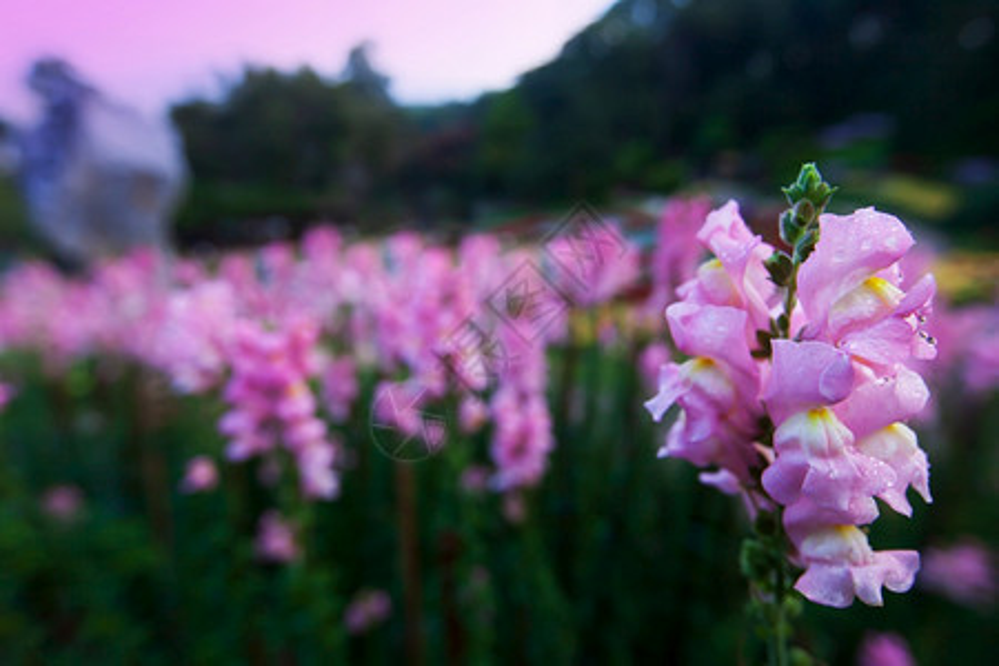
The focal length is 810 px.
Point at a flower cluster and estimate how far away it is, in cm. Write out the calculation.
Location: (806, 387)
Endpoints: (793, 200), (846, 604)
Apparent span = sqrt((846 - 793)^2 + (604 - 200)^2) = 407 px
True span: about 12.5 cm
Distance from the camera = focal length * true span / apparent span = 810 * 12.5 / 407 = 24.9 cm
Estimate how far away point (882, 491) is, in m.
0.244
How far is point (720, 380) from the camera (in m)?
0.253
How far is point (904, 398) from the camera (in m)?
0.245
